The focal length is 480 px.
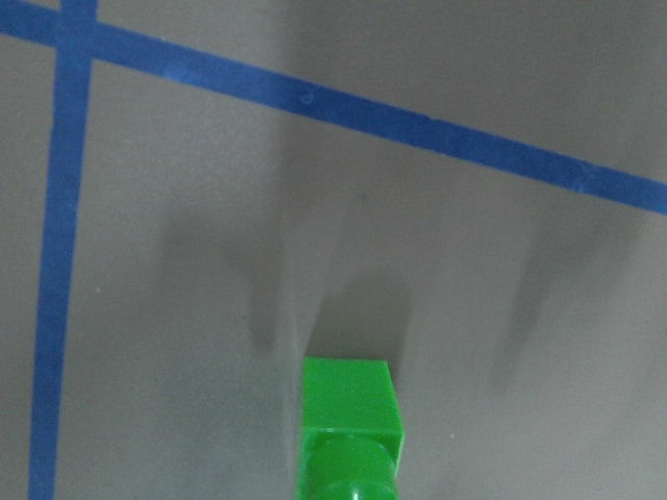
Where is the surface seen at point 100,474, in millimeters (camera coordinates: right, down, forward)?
(-93, 90, 190)

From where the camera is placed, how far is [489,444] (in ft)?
0.65

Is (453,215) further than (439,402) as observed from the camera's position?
No

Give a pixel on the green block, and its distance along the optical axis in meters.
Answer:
[350,433], 0.146 meters

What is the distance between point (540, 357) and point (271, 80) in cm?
13.9

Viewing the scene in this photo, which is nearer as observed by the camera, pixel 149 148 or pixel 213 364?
pixel 149 148

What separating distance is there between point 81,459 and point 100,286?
77mm

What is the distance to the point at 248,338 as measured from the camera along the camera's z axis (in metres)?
0.17

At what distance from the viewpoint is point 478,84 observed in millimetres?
146

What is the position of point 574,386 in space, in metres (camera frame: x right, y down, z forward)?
(0.094, 0.054, 0.189)

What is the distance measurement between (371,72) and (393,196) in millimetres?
39

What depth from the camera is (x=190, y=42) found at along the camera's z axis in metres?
0.14

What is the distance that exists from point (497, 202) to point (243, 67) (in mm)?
91

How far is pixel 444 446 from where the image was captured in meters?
0.20

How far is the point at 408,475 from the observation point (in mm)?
200

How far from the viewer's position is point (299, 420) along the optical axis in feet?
0.61

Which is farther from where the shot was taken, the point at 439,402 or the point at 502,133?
the point at 439,402

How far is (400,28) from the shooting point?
0.14 metres
